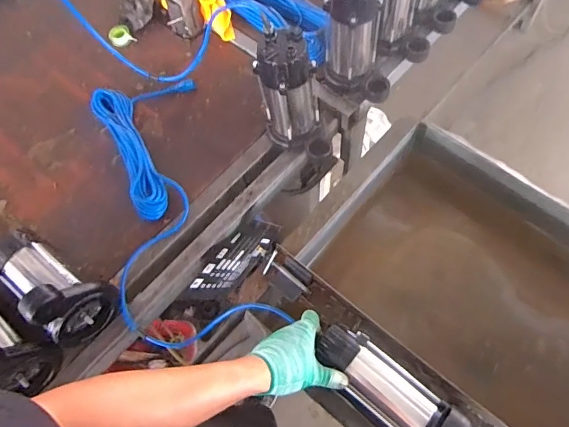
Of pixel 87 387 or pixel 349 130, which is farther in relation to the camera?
pixel 349 130

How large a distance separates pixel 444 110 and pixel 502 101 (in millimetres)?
262

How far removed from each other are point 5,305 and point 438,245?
33.67 inches

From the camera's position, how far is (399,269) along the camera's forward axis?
2.989 feet

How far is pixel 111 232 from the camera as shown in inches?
33.19

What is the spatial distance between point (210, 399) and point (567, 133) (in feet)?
5.984

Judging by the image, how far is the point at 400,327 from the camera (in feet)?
2.742

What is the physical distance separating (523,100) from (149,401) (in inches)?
74.76

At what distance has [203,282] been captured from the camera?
52.55 inches

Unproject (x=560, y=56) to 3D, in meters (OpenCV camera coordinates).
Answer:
(1.282, -0.727, 1.833)

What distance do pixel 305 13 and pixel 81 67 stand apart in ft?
1.823

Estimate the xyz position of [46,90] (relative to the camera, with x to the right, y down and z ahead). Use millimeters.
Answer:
(-560, -291, 1030)

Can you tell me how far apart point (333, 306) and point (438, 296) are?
0.274 meters

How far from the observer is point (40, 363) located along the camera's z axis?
713 mm

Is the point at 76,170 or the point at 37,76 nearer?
the point at 76,170

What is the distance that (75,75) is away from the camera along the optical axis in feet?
3.396

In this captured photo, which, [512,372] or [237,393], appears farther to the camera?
[512,372]

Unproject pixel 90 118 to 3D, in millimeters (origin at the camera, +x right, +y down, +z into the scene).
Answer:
(-446, -218, 999)

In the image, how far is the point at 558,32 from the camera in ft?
6.218

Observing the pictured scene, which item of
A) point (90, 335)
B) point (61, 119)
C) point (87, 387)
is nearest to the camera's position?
point (87, 387)

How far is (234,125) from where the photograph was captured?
3.072 ft

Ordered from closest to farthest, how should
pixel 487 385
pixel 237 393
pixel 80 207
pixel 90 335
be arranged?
1. pixel 237 393
2. pixel 90 335
3. pixel 487 385
4. pixel 80 207

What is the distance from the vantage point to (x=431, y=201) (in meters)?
1.015
